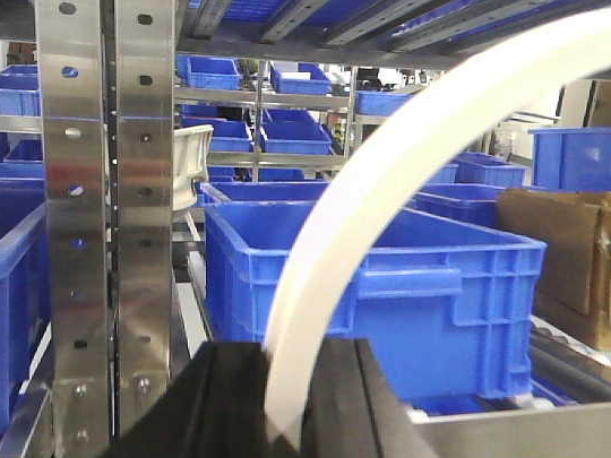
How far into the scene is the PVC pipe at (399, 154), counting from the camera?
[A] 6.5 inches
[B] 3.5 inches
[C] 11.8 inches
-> [B] 3.5 inches
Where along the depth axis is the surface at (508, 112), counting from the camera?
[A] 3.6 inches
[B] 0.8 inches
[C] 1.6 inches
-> [A] 3.6 inches
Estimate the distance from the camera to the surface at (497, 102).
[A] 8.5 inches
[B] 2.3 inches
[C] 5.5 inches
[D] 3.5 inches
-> [D] 3.5 inches
